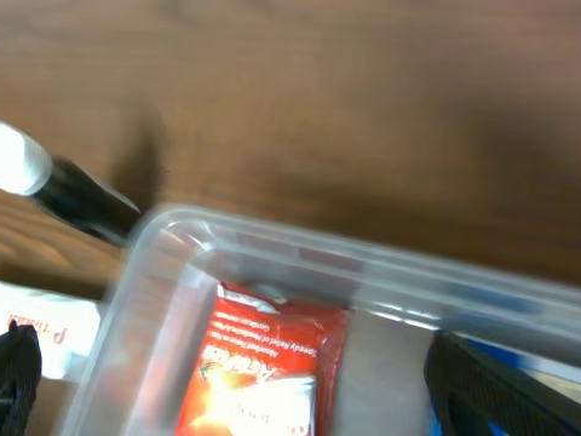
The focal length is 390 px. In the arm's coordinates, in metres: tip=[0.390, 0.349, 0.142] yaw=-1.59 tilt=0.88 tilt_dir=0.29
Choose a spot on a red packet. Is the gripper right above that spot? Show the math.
Red packet: pixel (234, 385)
Going straight down, the gripper lands at: (309, 371)
Offset right in the picture ≈ -0.035 m
Offset up in the picture ≈ -0.007 m
Picture right, in the arm's axes = (cos(yaw), sin(yaw)) = (cos(-1.59), sin(-1.59)) = (-0.019, -1.000)
Picture up, in the arm's axes = (-sin(yaw), cos(yaw)) = (1.000, -0.019)
Move = offset right × picture right + offset up × picture up = -0.035 × (-0.019, -1.000) + (-0.007) × (1.000, -0.019) = (-0.006, 0.035) m
New position = tip + move = (0.390, 0.349) + (-0.006, 0.035) = (0.384, 0.384) m
Length of the move = √((-0.006)² + 0.035²) = 0.036 m
Lined up (within 0.02 m)? 0.036 ≥ 0.02, so no
